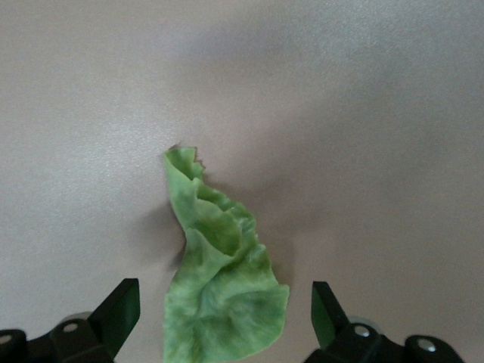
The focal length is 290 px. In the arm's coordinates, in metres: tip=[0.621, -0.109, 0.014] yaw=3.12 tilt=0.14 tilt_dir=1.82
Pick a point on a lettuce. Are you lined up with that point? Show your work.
Lettuce: pixel (222, 283)
Spot straight below the gripper: (226, 291)
Error right in the image ≈ -0.002 m
Error up in the image ≈ 0.004 m
Image right, in the arm's axes = (cos(yaw), sin(yaw)) = (cos(3.12), sin(3.12)) = (-1.000, 0.022)
Image up, in the arm's axes = (-sin(yaw), cos(yaw)) = (-0.022, -1.000)
Move = error right × image right + error up × image up = -0.002 × (-1.000, 0.022) + 0.004 × (-0.022, -1.000) = (0.002, -0.004) m
Goal = tip + move = (0.621, -0.109) + (0.002, -0.004) = (0.623, -0.113) m
Distance to move = √(0.002² + (-0.004)²) = 0.004 m
Lined up (within 0.02 m)? 0.004 < 0.02, so yes
